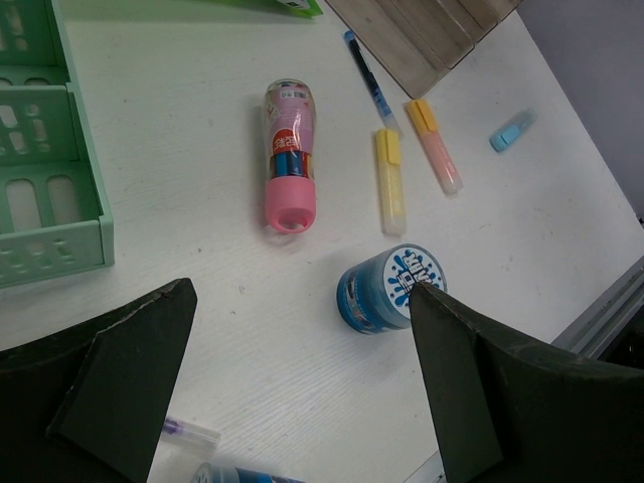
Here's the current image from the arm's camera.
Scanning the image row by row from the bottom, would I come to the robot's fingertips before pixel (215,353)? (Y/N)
N
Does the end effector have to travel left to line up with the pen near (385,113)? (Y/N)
N
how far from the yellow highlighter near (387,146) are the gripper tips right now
approx. 30.2 cm
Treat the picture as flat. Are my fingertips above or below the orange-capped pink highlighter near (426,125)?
below
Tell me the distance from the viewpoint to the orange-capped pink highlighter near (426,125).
approx. 45.3 cm
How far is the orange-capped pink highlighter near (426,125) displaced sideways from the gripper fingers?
13.1 cm right
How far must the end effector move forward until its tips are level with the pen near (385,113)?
approx. 31.5 cm
